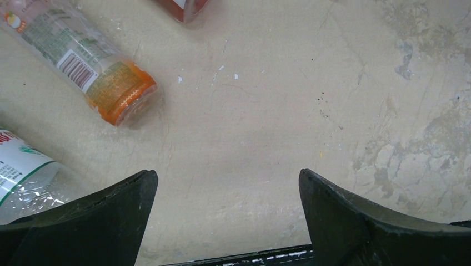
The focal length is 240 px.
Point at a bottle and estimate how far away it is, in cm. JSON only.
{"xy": [44, 23], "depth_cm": 20.9}
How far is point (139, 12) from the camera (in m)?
0.285
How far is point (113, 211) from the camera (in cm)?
9.7
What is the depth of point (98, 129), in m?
0.273
